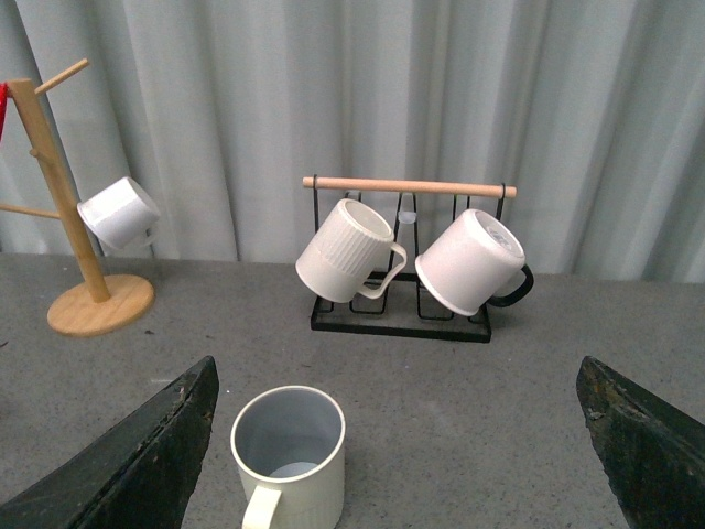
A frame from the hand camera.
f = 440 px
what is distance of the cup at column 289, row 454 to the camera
388 mm
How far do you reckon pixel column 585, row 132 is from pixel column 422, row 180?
224 mm
